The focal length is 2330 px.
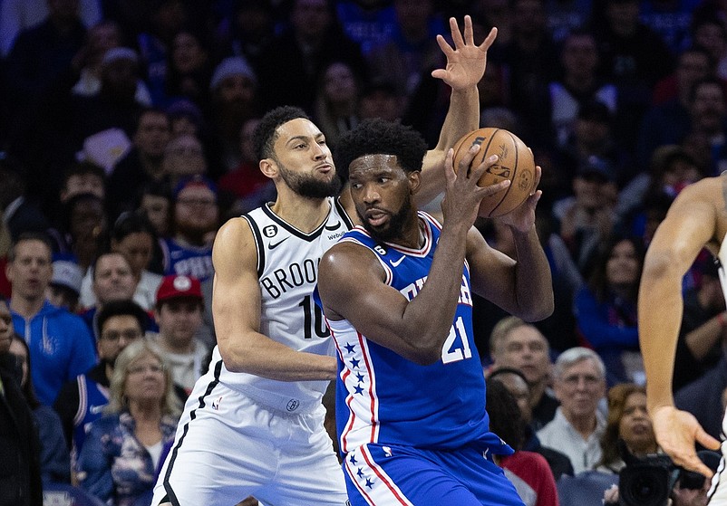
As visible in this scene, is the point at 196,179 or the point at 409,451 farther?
the point at 196,179

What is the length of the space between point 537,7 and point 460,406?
16078mm

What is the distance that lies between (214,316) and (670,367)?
426cm

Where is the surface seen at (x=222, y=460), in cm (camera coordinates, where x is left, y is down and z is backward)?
(67, 98, -1105)

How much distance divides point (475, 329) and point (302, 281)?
281 inches

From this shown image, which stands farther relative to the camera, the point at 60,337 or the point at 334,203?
the point at 60,337

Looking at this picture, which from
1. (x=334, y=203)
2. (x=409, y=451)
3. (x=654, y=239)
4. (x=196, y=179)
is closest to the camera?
(x=654, y=239)

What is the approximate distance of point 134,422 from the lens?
14617mm

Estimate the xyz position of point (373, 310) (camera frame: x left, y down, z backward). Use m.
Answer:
(-0.03, 0.21, -8.57)

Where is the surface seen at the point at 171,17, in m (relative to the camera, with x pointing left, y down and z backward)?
(2.00, -2.46, -24.34)

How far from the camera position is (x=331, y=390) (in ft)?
43.6

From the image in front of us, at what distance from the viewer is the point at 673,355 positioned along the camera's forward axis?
7.18m

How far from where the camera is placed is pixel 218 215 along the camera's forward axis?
1935 centimetres

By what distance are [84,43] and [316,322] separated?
12.5m

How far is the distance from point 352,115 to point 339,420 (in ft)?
42.8

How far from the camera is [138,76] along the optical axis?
2280 cm

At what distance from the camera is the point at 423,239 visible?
9.37 metres

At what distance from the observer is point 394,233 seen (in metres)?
9.06

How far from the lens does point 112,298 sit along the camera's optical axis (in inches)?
685

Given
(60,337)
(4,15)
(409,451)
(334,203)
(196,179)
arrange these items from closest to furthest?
(409,451)
(334,203)
(60,337)
(196,179)
(4,15)

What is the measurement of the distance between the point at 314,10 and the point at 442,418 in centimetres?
1532

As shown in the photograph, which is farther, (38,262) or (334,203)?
(38,262)

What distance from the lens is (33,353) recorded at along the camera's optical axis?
1646 cm
